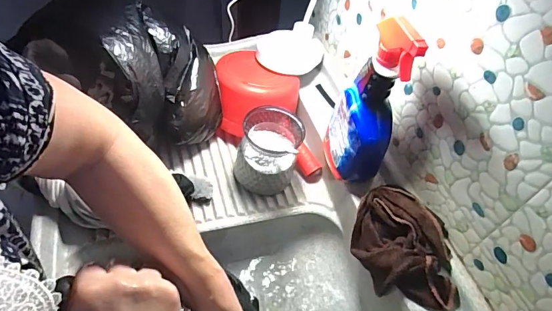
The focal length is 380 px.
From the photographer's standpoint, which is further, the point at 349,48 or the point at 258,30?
the point at 258,30

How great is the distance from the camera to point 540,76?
0.369 m

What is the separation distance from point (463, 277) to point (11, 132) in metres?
0.539

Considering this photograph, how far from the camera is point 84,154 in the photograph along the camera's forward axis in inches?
12.08

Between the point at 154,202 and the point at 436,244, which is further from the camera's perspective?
the point at 436,244

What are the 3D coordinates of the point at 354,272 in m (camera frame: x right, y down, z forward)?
(0.139, 0.207, 0.677)

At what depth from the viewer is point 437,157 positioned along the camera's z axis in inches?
21.13

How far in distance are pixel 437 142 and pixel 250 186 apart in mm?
308

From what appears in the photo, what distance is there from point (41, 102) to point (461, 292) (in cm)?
53.3

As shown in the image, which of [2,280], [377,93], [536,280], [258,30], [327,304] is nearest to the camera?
[2,280]

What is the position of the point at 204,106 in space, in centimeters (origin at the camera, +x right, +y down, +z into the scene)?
(-12.0, -8.2, 62.7)

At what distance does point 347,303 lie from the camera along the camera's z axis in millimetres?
666

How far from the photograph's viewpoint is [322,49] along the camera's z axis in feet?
2.678

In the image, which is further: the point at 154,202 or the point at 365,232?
the point at 365,232

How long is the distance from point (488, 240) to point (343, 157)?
0.223 meters

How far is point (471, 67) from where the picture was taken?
0.445 metres

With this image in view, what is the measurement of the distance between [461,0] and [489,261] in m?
0.318

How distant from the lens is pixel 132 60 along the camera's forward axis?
20.89 inches

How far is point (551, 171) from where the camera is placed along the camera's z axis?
379 mm

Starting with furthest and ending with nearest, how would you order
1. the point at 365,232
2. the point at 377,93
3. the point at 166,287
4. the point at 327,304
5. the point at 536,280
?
the point at 327,304
the point at 365,232
the point at 377,93
the point at 536,280
the point at 166,287

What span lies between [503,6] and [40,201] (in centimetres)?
63.8

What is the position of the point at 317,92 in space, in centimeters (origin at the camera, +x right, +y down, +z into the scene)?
(8.7, -13.2, 78.9)

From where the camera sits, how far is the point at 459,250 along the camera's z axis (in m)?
0.530
